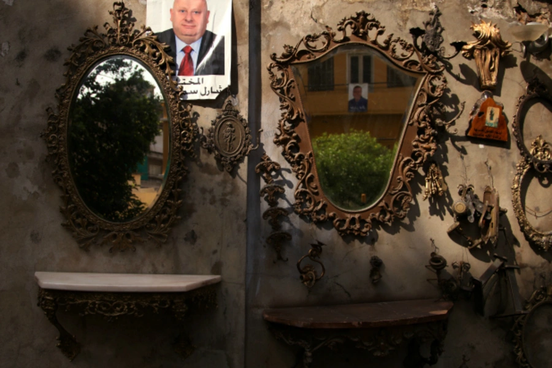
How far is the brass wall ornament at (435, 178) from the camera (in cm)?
442.2
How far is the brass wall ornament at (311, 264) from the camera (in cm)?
419.1
